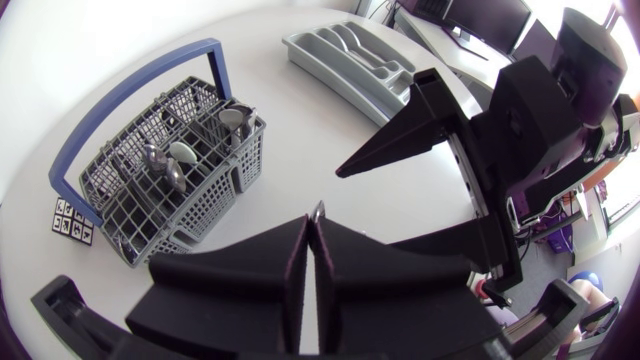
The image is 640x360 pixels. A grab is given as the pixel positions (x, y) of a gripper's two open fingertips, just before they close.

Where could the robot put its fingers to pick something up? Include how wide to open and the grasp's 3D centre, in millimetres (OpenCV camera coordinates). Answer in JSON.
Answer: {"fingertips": [[166, 194], [197, 151]], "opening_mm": 51, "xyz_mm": [-119, 9, 186]}

